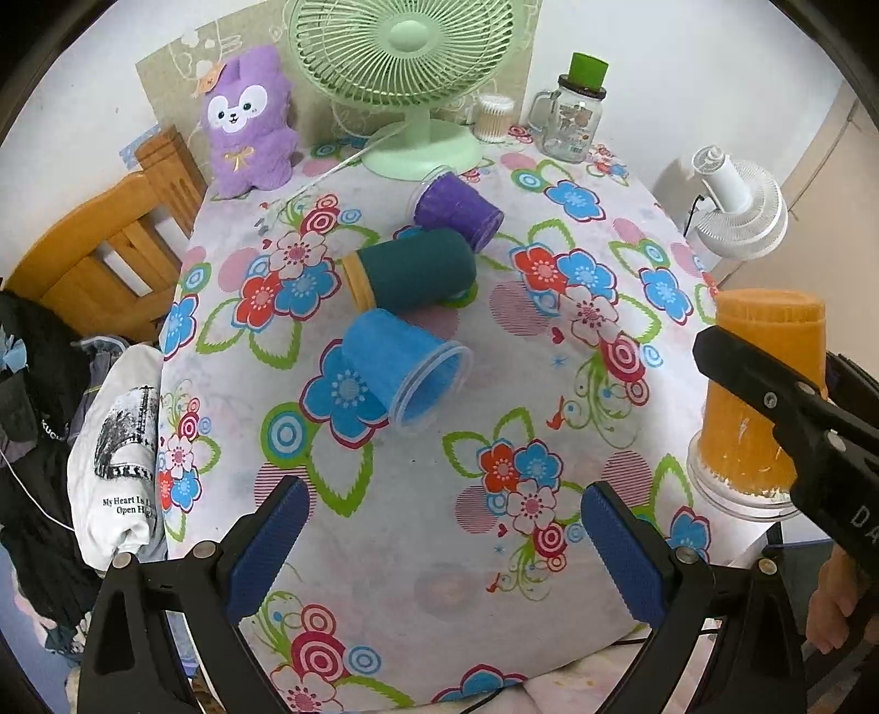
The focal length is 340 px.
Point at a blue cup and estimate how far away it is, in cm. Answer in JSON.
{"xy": [410, 368], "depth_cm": 21.6}
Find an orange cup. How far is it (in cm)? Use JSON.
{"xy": [728, 432], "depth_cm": 9.7}
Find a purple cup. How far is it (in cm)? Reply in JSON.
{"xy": [444, 201], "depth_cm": 29.3}
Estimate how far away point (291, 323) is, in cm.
30.4
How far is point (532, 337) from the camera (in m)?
0.31
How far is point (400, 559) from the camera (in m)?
0.23
